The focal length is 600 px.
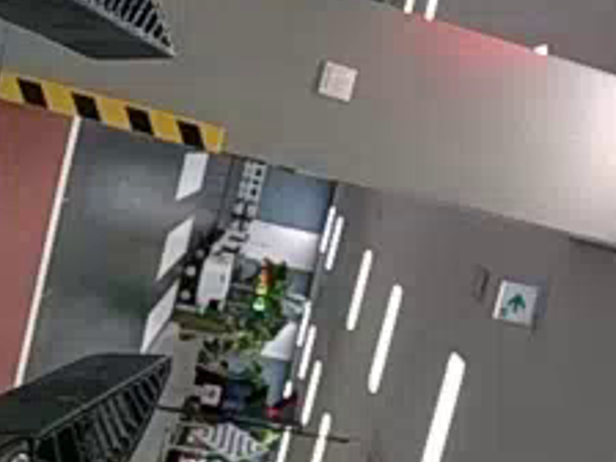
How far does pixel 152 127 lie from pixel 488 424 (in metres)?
2.815

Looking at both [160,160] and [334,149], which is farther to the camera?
[160,160]

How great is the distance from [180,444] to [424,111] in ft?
25.774

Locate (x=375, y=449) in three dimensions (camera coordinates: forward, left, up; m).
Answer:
(6.222, -0.715, -2.271)

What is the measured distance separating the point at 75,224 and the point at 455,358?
2.845m

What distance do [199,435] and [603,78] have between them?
26.436 ft

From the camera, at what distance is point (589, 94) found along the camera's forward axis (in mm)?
2282

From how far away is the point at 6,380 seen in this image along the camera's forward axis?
319.8cm

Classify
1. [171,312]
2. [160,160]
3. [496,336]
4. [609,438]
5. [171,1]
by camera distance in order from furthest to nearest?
[171,312] > [160,160] > [496,336] > [609,438] > [171,1]

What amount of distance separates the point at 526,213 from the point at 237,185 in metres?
9.442

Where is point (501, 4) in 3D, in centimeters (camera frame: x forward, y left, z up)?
(525.9, -179.8, 211.3)

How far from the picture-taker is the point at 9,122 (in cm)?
253.7

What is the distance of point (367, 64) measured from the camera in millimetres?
2243

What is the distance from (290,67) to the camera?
223.4cm

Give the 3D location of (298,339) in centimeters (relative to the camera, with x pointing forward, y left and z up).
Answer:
(1057.5, 13.1, -189.0)

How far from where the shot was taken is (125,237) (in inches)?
193.97

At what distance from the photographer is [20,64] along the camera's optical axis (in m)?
2.200

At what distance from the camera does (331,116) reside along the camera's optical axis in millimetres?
2258

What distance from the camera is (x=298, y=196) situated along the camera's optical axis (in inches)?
435.02

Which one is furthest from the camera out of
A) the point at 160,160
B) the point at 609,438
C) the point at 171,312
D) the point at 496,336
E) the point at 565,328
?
the point at 171,312

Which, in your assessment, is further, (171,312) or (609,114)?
(171,312)

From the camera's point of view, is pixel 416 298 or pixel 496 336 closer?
pixel 496 336

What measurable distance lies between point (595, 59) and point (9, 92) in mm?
3054
